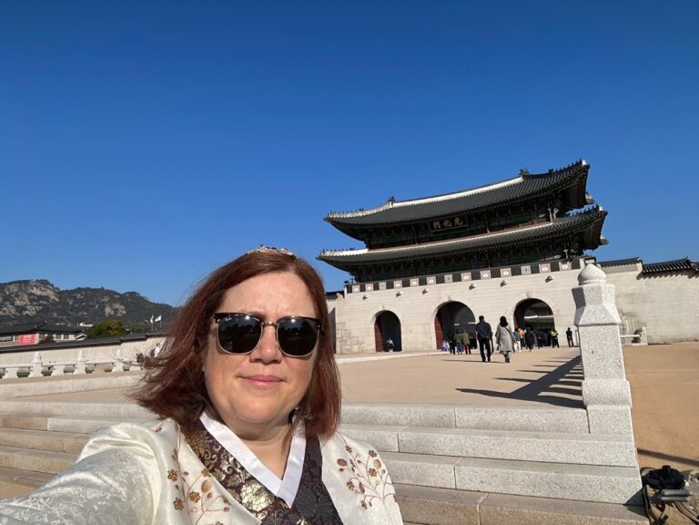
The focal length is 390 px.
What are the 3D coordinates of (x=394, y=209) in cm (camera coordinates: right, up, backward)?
(395, 467, -3428)

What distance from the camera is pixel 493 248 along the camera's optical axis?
82.7ft

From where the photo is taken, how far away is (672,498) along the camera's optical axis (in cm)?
267

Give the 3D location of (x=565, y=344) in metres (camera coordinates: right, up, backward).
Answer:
(12.15, -4.63, -21.98)

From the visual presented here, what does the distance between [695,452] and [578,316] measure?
2202 mm

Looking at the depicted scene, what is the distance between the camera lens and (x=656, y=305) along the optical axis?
22.7 m

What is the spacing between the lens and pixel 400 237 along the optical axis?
100ft

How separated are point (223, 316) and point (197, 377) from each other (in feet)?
0.95

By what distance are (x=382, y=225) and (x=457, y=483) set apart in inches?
1063

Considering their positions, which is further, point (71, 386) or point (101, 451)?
point (71, 386)

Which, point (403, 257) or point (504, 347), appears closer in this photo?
point (504, 347)

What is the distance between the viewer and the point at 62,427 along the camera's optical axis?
18.6 feet

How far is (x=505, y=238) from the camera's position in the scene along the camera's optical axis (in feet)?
81.5

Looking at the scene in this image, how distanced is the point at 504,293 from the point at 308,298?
24198mm

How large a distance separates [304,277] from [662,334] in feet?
91.8

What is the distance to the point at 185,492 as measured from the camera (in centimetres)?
118

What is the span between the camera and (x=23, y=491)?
3971 mm

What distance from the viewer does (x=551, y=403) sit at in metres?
4.38

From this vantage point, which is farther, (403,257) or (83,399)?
(403,257)

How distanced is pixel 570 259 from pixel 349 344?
15.3 meters

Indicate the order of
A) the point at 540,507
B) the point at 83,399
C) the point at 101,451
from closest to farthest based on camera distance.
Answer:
the point at 101,451, the point at 540,507, the point at 83,399

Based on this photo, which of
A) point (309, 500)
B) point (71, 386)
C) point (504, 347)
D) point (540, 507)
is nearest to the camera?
point (309, 500)

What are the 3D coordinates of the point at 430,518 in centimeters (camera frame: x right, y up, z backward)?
(64, -201, -308)
